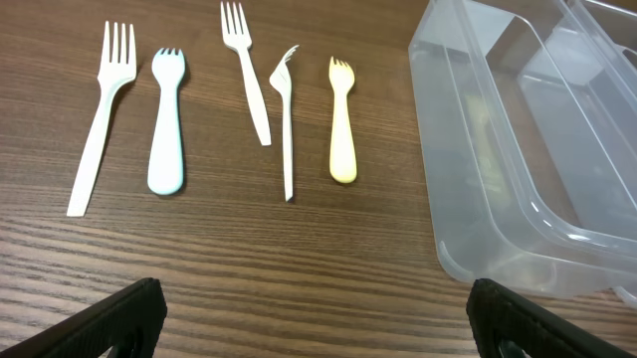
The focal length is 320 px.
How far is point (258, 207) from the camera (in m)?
0.227
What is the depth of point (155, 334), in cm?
9.2
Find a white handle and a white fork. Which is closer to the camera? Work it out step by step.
White handle: at (166, 155), depth ≈ 22.7 cm
White fork: at (117, 70), depth ≈ 26.1 cm
Compare the depths: 22.7 < 26.1
Closer: white handle
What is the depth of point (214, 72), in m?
0.292
